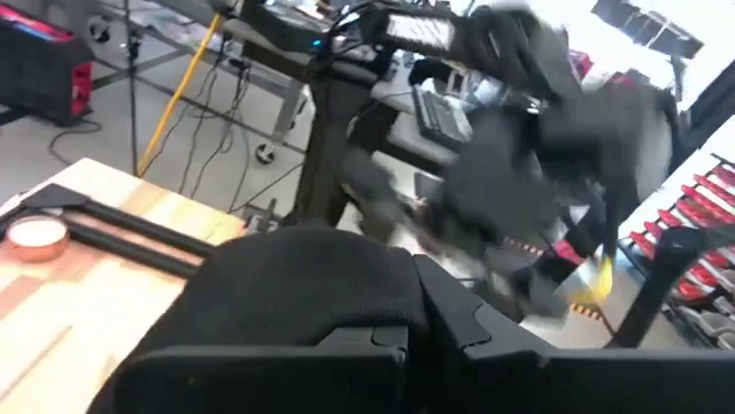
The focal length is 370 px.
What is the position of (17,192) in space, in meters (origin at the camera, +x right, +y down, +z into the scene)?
(-1.337, -0.067, 1.394)

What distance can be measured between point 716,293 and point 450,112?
13.386 ft

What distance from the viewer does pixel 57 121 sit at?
1725 millimetres

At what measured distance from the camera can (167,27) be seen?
6.733 feet

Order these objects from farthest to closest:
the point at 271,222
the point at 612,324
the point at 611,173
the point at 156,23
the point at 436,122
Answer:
the point at 612,324
the point at 156,23
the point at 436,122
the point at 271,222
the point at 611,173

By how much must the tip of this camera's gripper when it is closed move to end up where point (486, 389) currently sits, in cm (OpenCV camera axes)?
(0.5, 0.4, -6.1)

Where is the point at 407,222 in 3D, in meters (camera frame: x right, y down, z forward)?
(0.026, 0.009, 0.262)

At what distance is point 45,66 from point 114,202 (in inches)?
58.42

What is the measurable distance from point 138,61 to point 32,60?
112.3 centimetres

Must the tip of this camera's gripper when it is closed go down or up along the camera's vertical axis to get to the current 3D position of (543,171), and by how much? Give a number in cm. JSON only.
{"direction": "up", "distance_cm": 4.6}

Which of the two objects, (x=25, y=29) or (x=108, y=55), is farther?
(x=108, y=55)

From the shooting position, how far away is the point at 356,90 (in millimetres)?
488

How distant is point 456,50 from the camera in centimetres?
32.5

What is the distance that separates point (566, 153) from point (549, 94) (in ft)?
0.151

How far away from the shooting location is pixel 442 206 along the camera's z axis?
0.260 m

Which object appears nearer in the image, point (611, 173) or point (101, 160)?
point (611, 173)

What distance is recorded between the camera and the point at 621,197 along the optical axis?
0.776 ft

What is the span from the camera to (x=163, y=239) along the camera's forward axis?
0.606 meters

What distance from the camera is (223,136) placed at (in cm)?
234.4

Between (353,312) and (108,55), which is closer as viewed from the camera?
(353,312)

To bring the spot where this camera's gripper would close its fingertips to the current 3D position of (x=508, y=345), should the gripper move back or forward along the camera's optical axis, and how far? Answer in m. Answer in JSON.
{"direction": "back", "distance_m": 0.052}

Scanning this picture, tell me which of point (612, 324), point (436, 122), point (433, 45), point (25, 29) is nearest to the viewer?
point (433, 45)

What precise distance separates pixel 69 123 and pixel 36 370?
1829 mm

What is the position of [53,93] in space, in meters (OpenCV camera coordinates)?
(-1.425, -0.523, 1.652)

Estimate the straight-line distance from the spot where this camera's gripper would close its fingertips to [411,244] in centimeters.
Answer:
16.0

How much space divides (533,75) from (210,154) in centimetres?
214.4

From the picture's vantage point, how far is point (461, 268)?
27.0 centimetres
